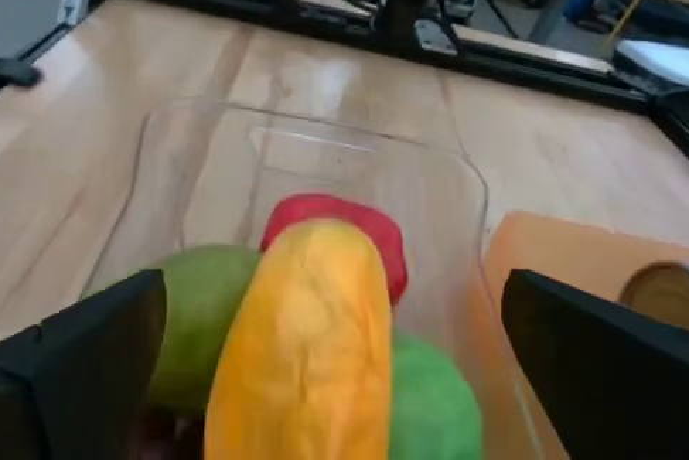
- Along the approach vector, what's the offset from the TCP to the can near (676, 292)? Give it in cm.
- Roughly 13.1 centimeters ahead of the tips.
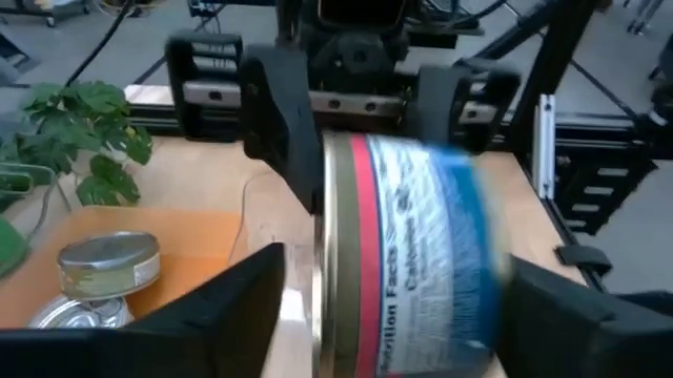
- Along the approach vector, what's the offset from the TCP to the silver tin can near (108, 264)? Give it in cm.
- Roughly 17.0 centimeters ahead of the tips.
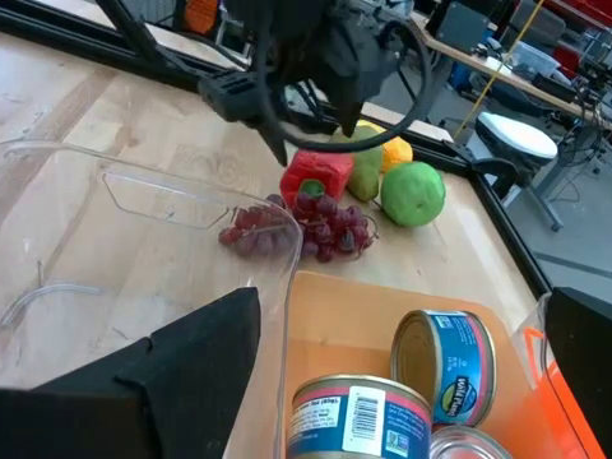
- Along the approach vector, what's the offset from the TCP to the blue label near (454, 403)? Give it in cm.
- Roughly 11.4 centimeters ahead of the tips.
